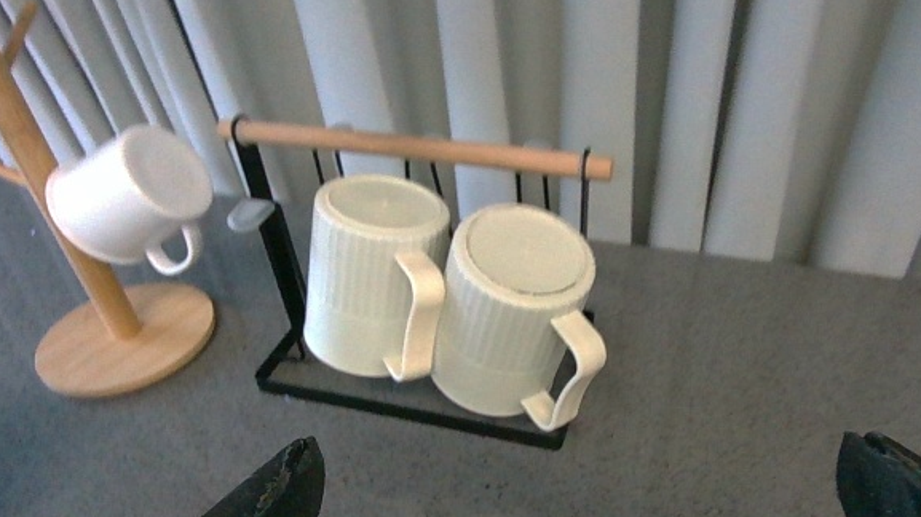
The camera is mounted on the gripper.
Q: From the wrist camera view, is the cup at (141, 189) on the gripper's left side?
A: yes
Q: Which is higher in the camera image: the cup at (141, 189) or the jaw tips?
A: the cup at (141, 189)
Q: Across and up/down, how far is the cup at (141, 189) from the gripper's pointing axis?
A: left 23.6 cm; down 6.2 cm
